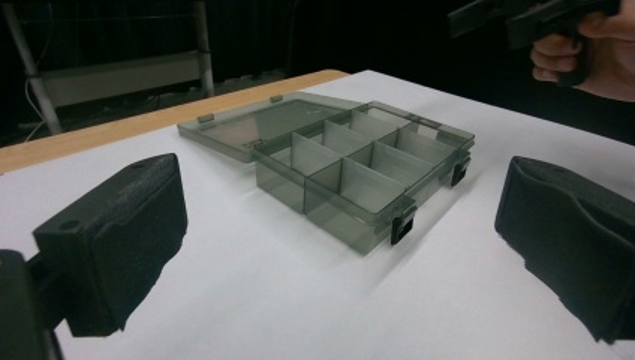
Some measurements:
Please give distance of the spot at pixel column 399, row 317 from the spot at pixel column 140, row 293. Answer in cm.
17.2 centimetres.

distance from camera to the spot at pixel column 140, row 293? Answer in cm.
7.1 centimetres.

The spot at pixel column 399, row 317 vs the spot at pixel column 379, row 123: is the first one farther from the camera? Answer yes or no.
No.

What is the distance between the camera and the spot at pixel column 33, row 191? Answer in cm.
27.5 centimetres.

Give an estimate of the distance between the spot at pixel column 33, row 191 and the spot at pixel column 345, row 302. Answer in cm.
27.7 centimetres.

